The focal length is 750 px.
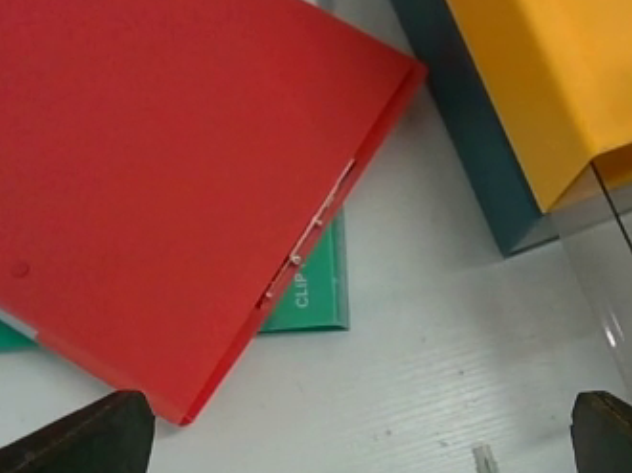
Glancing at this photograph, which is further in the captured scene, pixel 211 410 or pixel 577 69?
pixel 211 410

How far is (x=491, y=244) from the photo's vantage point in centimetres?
42.9

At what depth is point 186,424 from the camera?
0.368 metres

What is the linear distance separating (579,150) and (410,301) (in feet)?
0.514

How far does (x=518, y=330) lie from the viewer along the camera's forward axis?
1.355 ft

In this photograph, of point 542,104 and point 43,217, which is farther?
point 43,217

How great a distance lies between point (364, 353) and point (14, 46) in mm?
257

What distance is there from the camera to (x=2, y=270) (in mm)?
393

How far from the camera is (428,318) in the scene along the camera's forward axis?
0.416 metres

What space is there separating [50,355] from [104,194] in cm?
9.2

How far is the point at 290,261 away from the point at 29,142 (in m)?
0.152

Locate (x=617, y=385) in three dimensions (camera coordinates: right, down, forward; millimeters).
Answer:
(171, 84, 403)

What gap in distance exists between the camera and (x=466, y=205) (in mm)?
436

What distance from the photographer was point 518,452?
392mm

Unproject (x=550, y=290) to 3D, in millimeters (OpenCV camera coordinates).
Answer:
(135, 31, 420)

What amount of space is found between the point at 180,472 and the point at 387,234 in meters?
0.173

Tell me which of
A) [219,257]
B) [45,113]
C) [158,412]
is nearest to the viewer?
[158,412]

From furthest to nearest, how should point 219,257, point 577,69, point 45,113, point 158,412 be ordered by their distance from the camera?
point 45,113 → point 219,257 → point 158,412 → point 577,69

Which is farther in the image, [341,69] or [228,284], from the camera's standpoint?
[341,69]

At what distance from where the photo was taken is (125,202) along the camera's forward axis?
1.323 ft

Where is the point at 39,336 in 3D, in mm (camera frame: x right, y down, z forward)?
(-136, 50, 380)

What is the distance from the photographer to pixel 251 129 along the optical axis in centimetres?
41.7

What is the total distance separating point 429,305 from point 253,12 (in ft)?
0.636
